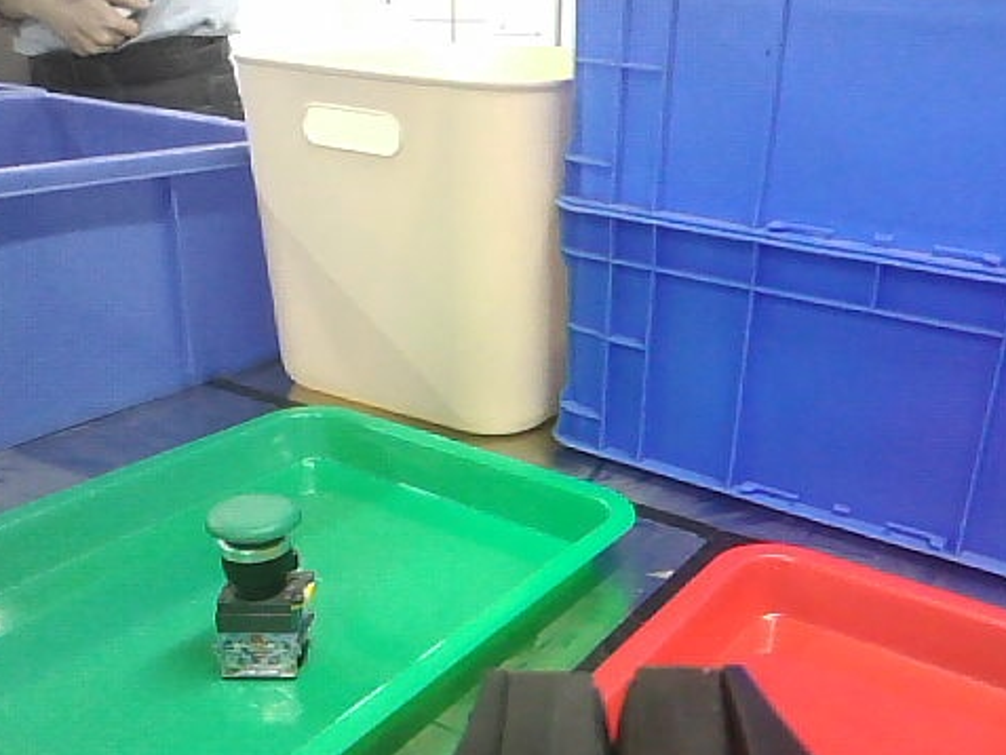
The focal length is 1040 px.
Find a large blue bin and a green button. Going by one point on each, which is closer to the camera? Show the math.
Large blue bin: pixel (102, 281), depth ≈ 68.2 cm
Green button: pixel (243, 517), depth ≈ 43.1 cm
Comparison: 43.1 < 68.2
Closer: green button
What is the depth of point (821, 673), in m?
0.48
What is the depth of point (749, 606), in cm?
51.0
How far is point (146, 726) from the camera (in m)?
0.42
